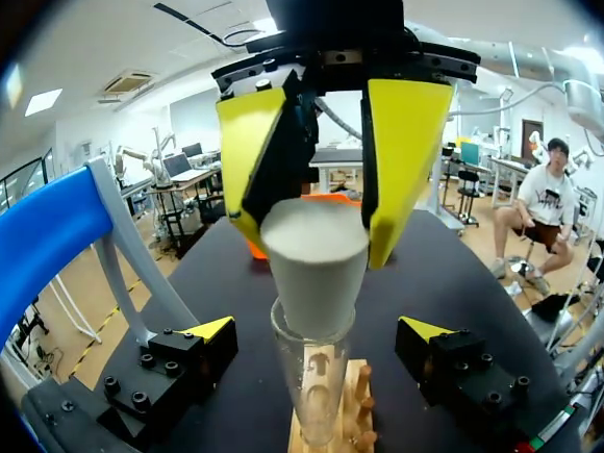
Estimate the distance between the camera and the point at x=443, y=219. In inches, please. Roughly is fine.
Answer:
81 inches
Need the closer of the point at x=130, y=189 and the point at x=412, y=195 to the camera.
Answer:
the point at x=412, y=195
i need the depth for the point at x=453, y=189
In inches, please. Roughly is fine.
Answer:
133 inches
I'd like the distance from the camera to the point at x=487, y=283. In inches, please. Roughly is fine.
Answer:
12 inches
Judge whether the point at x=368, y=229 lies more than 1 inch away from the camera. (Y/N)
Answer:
Y
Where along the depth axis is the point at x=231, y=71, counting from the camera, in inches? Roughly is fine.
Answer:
4 inches
